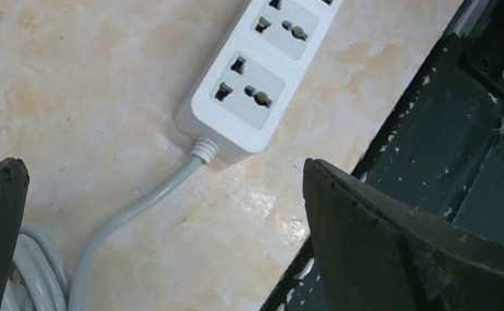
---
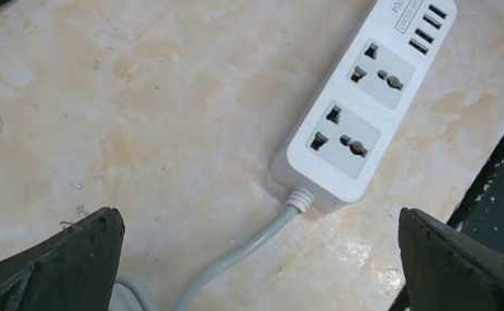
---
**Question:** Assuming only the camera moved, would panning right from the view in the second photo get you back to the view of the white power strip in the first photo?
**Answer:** Yes.

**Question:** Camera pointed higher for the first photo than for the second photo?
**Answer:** No.

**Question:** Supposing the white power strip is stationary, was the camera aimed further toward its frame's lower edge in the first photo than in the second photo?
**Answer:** Yes.

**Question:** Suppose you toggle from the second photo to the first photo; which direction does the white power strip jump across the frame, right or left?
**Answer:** Left.

